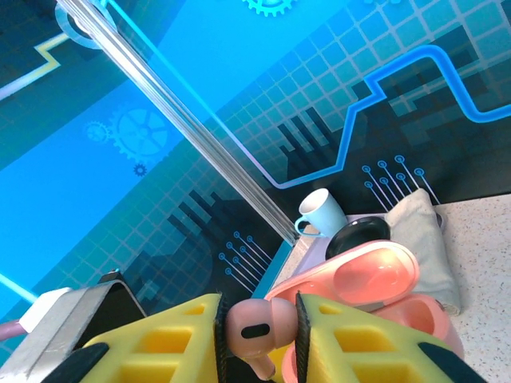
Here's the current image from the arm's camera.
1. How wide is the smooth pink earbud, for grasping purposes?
1.8 cm.
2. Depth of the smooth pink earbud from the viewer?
8.2 cm.
